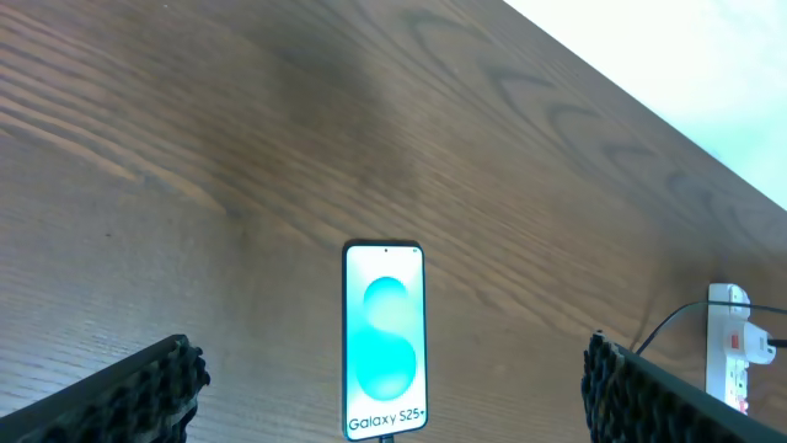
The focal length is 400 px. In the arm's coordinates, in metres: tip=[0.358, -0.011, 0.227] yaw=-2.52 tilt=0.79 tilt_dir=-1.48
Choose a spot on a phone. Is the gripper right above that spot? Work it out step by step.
Phone: pixel (384, 276)
Going straight down, the gripper lands at: (251, 320)
Error right in the picture ≈ 0.105 m
Error up in the picture ≈ 0.037 m
Picture right, in the arm's axes = (cos(yaw), sin(yaw)) = (cos(-2.52), sin(-2.52)) = (-0.813, -0.582)
Picture up, in the arm's axes = (-sin(yaw), cos(yaw)) = (0.582, -0.813)
Move = error right × picture right + error up × picture up = 0.105 × (-0.813, -0.582) + 0.037 × (0.582, -0.813) = (-0.064, -0.091) m
New position = tip + move = (0.358, -0.011) + (-0.064, -0.091) = (0.294, -0.102) m
Distance to move = √((-0.064)² + (-0.091)²) = 0.111 m
Lined up (within 0.02 m)? 0.111 ≥ 0.02, so no
